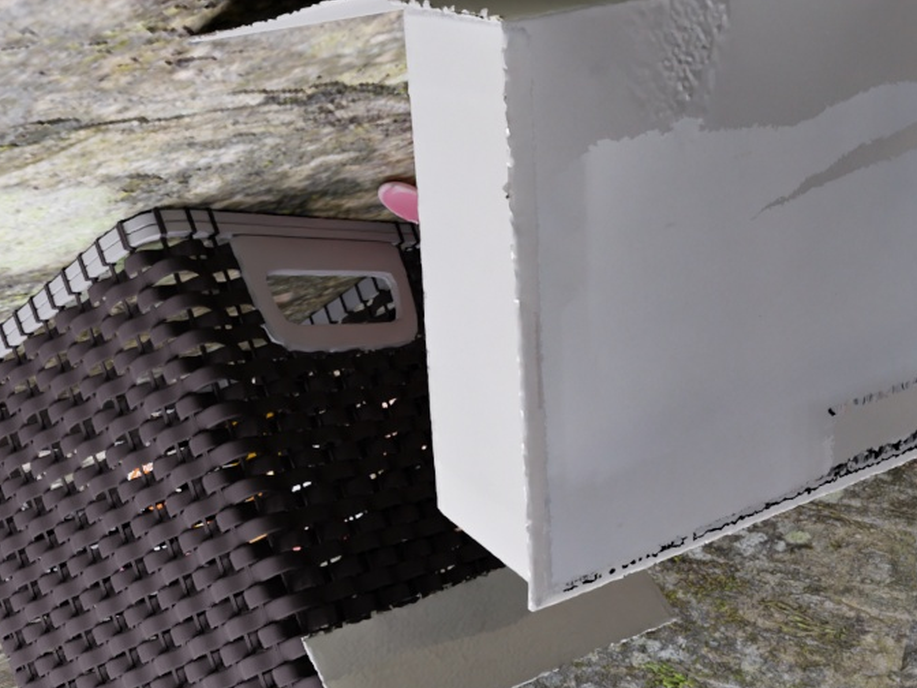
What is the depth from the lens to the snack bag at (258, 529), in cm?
122.4
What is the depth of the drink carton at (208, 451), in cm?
101.3
